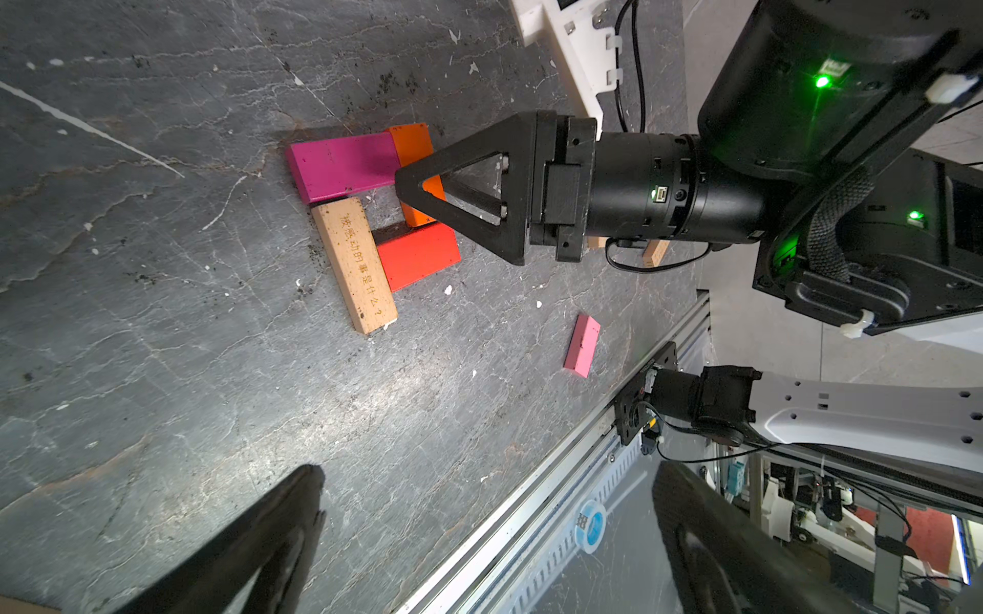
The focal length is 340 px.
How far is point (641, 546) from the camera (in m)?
0.538
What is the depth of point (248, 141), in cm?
17.8
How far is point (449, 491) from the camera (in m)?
0.279
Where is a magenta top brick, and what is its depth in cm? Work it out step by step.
Position in the image: (339, 167)
Endpoints: (293, 176), (395, 151)
Apparent size = √((395 − 293)² + (176 − 151)²) = 105 px
Physical size ≈ 6.1 cm
Distance from the camera = focal length × physical size ÷ apparent size = 340 × 6.1 ÷ 105 = 19.8 cm
